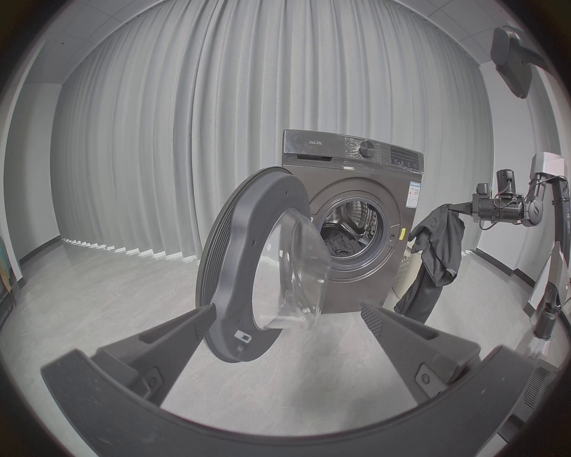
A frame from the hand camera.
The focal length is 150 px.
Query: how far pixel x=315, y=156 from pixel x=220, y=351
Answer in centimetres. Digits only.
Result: 57.5
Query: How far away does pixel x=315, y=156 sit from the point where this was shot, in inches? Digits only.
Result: 19.8
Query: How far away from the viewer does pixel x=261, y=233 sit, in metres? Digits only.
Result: 0.235
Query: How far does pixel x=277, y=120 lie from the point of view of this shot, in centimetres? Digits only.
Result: 88.7
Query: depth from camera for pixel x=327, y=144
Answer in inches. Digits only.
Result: 19.1
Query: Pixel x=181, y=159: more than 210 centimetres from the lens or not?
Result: No.
